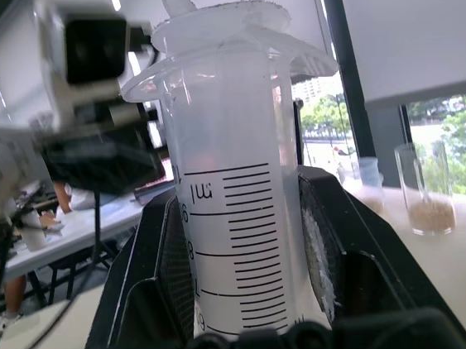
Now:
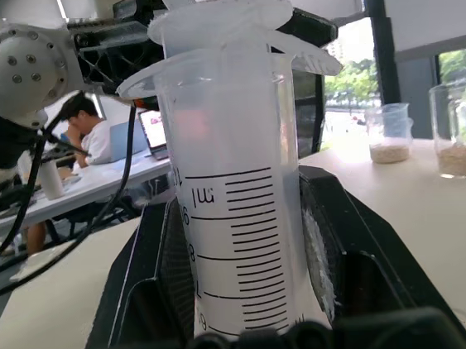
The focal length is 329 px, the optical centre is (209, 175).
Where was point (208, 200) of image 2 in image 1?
moved
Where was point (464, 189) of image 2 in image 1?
[435, 245]
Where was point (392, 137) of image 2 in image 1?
[367, 187]
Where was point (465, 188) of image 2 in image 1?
[436, 243]
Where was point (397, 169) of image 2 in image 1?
hidden
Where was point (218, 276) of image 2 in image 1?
moved
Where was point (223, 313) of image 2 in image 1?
moved
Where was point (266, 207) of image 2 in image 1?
moved
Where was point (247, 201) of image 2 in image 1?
moved
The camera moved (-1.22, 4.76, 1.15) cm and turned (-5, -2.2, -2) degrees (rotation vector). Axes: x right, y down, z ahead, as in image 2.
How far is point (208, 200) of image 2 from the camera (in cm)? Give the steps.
Same point in image 1: it moved, so can't triangulate
Estimated depth ~ 8.0 cm
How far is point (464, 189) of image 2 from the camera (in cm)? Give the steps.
Same point in image 1: (435, 245)
Lens distortion: small
Without the rotation = (435, 245) rotated by (5, 2.2, 2) degrees = (448, 225)
Shift in y = 225 - 189 = 36 px
Pixels from centre = 225 - 175 = 50 px
Depth = (focal length * move down - pixels from centre * move ahead) / shift = (329 * 4.76 - 50 * 1.15) / 36 = (1566.04 - 57.5) / 36 = 1508.54 / 36 = 41.9 cm
